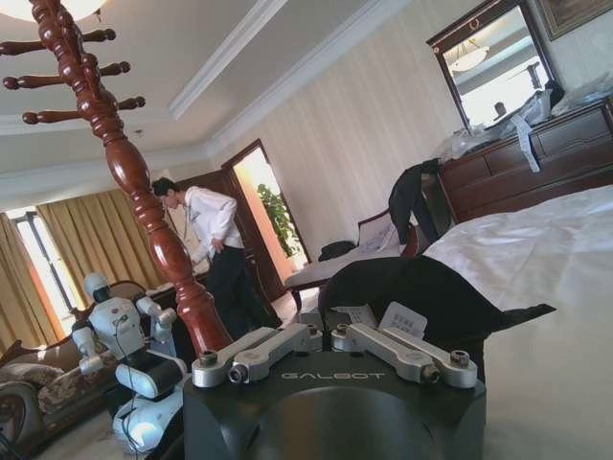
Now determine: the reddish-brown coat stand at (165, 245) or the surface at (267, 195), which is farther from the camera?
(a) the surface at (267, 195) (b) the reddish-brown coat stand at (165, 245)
(a)
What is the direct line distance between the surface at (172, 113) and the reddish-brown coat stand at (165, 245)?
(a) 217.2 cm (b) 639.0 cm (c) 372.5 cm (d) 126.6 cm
(c)
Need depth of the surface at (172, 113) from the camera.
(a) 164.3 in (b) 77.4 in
(a)
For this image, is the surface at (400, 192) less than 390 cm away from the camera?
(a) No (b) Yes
(b)
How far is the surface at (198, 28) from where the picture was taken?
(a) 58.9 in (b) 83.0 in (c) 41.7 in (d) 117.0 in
(d)
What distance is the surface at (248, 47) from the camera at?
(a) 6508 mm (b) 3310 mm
(b)
